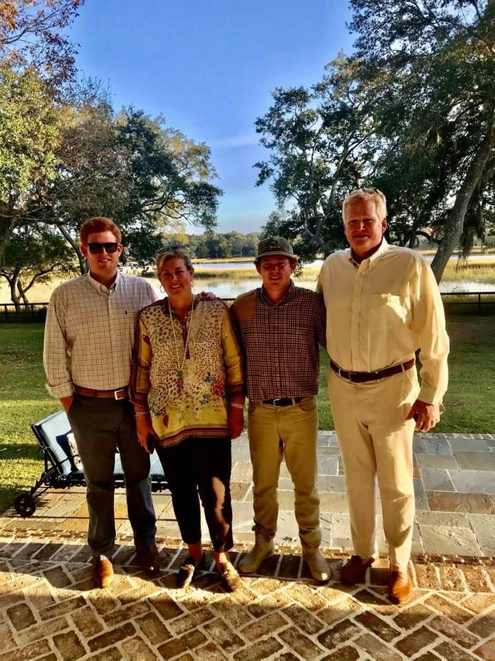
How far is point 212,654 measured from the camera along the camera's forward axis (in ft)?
6.01

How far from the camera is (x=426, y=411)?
6.51 feet

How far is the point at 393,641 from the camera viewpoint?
1.85m

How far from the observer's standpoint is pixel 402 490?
6.86 feet

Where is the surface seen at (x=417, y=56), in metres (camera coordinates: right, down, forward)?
(3.32, -5.34, 8.99)

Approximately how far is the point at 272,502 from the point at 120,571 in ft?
2.84

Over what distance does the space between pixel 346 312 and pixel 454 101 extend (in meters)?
7.98

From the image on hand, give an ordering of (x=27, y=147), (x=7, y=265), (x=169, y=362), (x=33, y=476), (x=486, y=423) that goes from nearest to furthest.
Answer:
(x=169, y=362) → (x=33, y=476) → (x=486, y=423) → (x=27, y=147) → (x=7, y=265)

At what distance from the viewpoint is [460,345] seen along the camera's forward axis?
10156mm

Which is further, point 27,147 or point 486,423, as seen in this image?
point 27,147

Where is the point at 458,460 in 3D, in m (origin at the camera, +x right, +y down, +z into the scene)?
(1.67, 1.03, 3.65)

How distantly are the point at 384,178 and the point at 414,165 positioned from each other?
99 cm

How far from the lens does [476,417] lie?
482cm

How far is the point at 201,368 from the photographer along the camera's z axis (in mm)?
2074

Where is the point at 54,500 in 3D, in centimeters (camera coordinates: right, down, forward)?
(-133, 118, 319)

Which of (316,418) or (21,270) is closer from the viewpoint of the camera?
(316,418)

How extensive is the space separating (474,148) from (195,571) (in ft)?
34.3

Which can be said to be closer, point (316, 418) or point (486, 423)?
point (316, 418)

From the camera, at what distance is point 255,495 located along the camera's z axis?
2314 mm

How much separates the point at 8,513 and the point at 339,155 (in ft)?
40.9

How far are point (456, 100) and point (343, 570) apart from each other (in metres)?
8.51

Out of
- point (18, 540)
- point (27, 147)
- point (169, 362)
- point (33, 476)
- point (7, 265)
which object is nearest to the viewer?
point (169, 362)

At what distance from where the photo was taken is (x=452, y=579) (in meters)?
2.21
